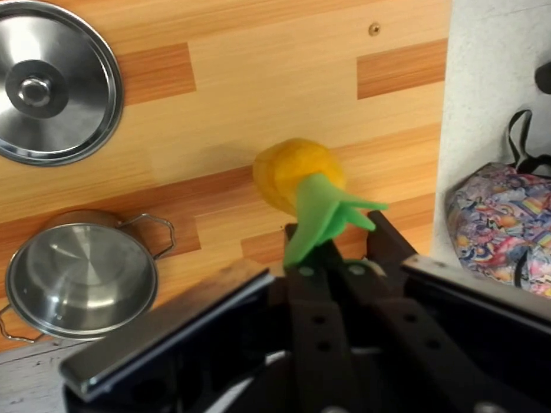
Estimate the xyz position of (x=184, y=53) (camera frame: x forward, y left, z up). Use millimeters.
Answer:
(264, 56, 95)

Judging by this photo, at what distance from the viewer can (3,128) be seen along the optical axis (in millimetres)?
254

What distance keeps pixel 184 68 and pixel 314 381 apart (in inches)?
9.19

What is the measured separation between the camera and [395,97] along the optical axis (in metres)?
0.308

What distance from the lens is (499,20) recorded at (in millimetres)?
893

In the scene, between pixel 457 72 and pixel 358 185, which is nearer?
pixel 358 185

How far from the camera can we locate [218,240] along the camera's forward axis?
334 mm

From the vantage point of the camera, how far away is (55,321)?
29.8 cm

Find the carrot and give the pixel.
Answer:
(282,171)

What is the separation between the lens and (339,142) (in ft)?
1.038

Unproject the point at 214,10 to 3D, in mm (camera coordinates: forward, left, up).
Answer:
(257, 37, 117)

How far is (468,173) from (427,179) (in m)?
0.794

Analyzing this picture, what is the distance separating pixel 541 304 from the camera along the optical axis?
108 millimetres

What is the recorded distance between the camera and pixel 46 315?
296 mm

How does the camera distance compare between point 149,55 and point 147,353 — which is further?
point 149,55

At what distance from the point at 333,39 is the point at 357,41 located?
0.016 meters

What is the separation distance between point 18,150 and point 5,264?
9.2 cm

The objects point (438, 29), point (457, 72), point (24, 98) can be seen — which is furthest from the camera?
point (457, 72)
